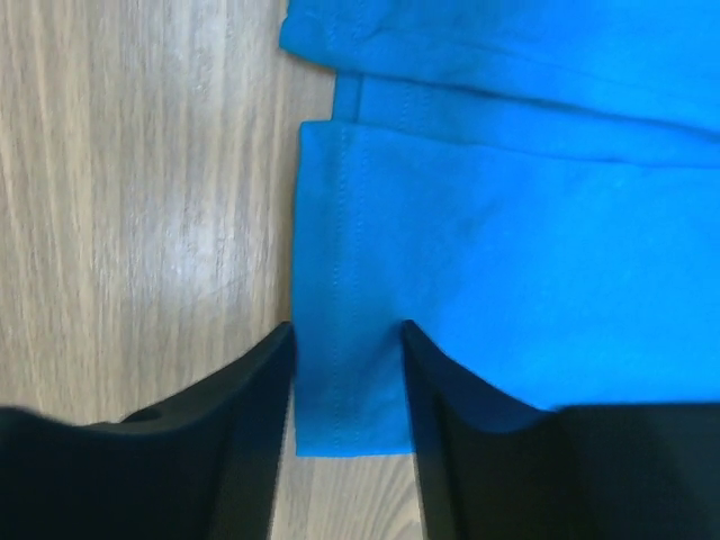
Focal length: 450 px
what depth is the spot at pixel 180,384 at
About 6.1 inches from the camera.
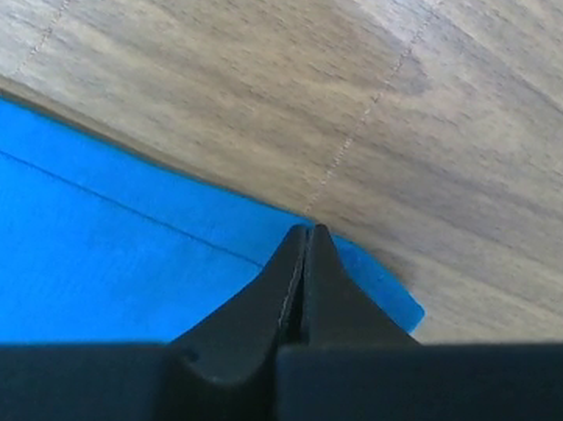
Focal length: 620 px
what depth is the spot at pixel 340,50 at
About 5.5 inches from the camera.
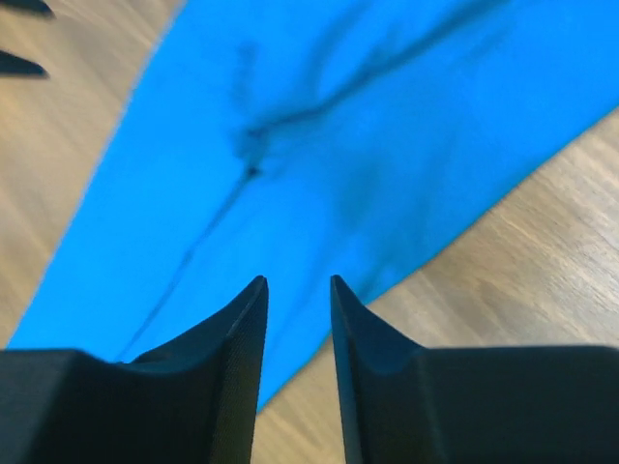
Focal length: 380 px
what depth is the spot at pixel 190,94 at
About 9.5 inches from the camera.
